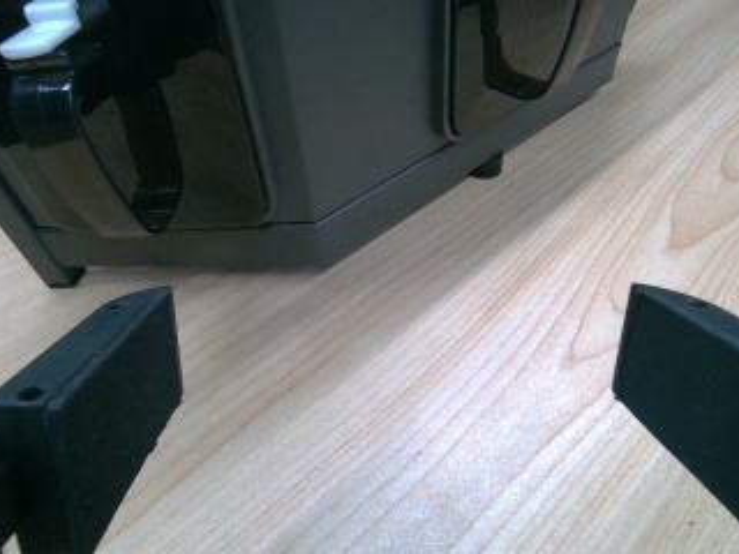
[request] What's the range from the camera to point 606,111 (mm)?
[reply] The camera is 165 millimeters from point 606,111.
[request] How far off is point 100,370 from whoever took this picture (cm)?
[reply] Somewhere near 3.6 centimeters.
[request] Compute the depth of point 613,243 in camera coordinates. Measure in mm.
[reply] It's roughly 117 millimeters from the lens.
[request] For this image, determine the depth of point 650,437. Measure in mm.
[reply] Approximately 82 millimeters.
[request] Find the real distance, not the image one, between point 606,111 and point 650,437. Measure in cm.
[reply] The distance is about 11.9 centimeters.
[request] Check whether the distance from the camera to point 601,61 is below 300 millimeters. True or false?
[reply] true
